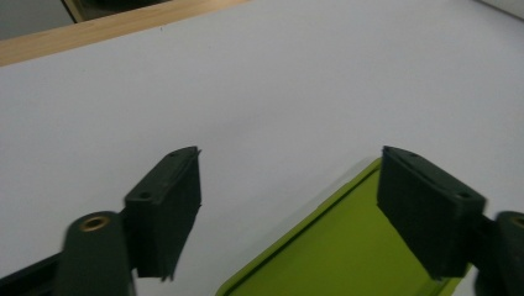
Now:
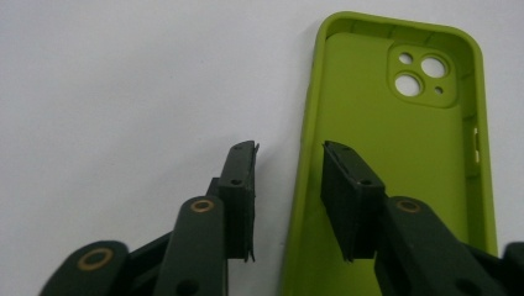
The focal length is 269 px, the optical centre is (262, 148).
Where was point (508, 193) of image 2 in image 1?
out of view
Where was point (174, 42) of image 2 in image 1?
[269, 173]
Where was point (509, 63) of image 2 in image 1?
out of view
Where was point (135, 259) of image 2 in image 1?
on the gripper
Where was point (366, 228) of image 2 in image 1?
on the gripper
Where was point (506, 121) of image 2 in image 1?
out of view
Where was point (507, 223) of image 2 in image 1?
out of view
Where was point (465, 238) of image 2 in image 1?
out of view
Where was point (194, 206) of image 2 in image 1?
on the gripper
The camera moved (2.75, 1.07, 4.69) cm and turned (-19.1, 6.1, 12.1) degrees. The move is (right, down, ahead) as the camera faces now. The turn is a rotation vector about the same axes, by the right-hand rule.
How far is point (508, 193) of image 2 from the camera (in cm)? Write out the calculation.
Same point in image 1: out of view, so can't triangulate
Depth ≈ 11.5 cm
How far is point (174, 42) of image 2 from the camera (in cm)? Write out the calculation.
Same point in image 1: (269, 173)
Lens distortion: small
Corrected for the turn = (269, 173) rotated by (19.1, -6.1, -12.1) degrees = (236, 84)
Shift in x = 236 - 174 = 62 px
Pixels from centre = 236 - 262 = -26 px
Depth = (focal length · move right - pixels from centre · move ahead) / shift = (269 · 2.75 - (-26) · 4.69) / 62 = (739.75 - (-121.94)) / 62 = 861.69 / 62 = 13.9 cm
